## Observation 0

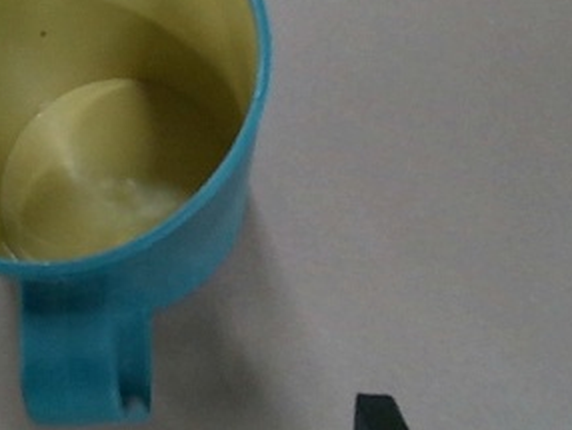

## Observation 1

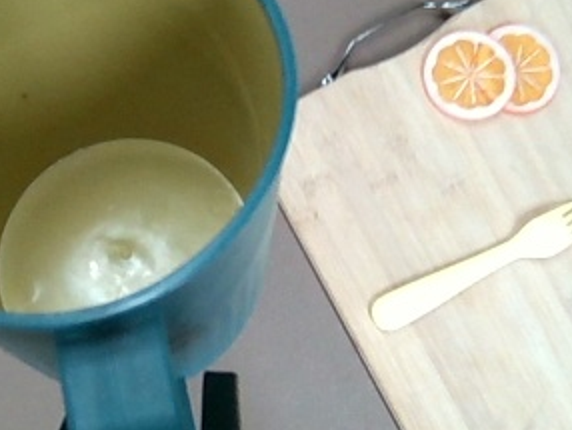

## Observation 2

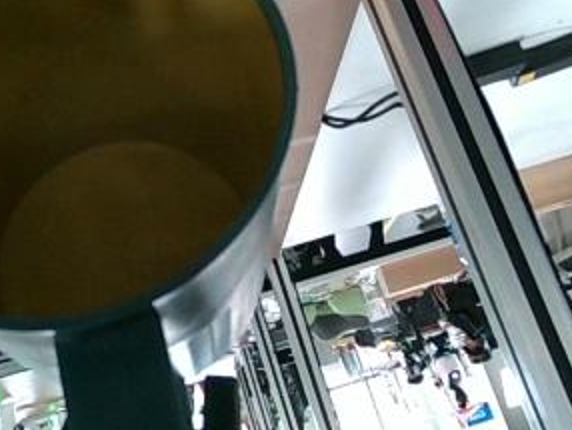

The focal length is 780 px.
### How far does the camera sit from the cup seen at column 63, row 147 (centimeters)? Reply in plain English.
That's 19.8 cm.

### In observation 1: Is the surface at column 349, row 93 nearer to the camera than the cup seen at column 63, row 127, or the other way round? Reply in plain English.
The cup seen at column 63, row 127 sits closer.

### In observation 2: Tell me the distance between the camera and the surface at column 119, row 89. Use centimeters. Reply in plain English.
About 18.5 cm.

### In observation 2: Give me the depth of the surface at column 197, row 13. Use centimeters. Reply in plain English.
Roughly 15.5 cm from the viewpoint.

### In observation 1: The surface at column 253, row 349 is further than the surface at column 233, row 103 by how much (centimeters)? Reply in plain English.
33.3 cm behind.

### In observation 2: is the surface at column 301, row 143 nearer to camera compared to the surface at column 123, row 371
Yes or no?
no

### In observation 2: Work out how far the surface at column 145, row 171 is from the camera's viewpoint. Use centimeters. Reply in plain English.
Looks like 20.6 cm.

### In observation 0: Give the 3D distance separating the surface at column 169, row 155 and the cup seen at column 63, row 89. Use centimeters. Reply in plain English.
Roughly 3.8 cm.

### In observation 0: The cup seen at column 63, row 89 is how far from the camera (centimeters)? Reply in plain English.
I'd say 23.0 cm.

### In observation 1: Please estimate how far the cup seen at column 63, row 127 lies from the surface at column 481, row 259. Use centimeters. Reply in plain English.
About 36.7 cm, straight-line.

